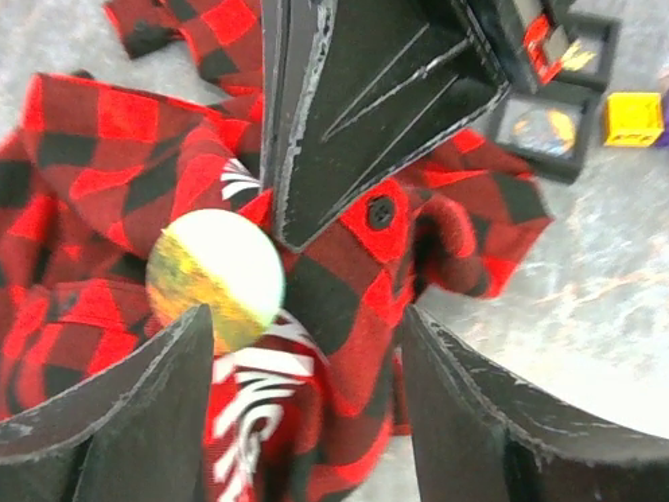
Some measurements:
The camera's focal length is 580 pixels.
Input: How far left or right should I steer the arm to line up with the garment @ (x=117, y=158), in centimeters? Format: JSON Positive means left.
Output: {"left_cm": 12.6}
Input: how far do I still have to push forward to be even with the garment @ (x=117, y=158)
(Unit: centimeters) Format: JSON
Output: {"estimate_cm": 20.7}
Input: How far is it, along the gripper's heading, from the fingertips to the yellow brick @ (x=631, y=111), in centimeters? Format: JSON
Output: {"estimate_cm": 25.9}
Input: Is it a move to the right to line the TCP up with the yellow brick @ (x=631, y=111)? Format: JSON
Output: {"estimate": true}
